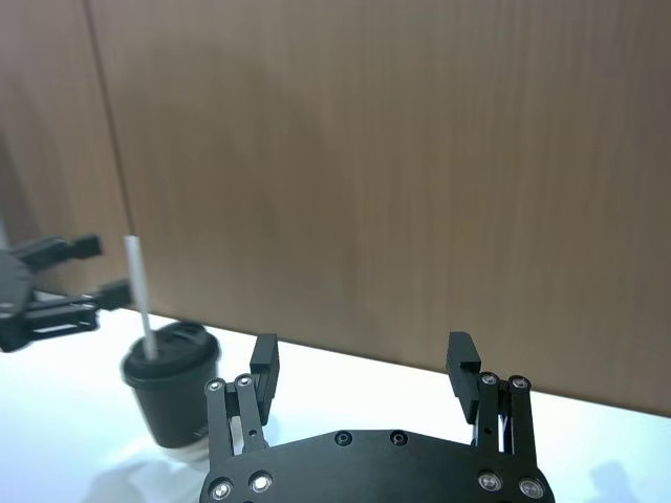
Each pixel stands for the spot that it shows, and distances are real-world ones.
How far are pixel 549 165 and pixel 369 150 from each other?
18.8 cm

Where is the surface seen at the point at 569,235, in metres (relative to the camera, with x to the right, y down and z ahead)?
(0.229, -0.016, 0.404)

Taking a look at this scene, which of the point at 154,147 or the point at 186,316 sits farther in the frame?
the point at 186,316

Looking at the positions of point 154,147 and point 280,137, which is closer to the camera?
point 280,137

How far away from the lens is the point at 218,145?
56.9cm

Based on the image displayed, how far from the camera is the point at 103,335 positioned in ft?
2.274

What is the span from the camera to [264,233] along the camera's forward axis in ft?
1.901

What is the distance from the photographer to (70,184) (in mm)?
753

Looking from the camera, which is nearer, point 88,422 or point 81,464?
point 81,464

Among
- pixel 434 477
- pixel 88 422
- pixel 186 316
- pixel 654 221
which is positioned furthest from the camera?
pixel 186 316

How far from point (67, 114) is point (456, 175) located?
65.9 centimetres

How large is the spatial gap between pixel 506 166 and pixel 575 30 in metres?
0.126

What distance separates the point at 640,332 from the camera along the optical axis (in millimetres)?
401

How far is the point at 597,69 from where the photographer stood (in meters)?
0.355

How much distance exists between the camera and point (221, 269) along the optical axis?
0.641m

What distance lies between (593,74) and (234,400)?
39.4cm

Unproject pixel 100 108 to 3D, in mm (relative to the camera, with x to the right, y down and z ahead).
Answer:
(-379, -229, 653)

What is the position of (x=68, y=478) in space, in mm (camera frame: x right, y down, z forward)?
(-262, 222, 398)

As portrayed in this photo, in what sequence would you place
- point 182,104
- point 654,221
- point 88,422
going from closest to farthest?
point 654,221
point 88,422
point 182,104

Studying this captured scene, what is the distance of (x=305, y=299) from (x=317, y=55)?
0.314m

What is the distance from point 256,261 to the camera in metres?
0.602

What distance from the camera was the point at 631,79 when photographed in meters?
0.346

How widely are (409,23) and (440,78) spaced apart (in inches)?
2.50
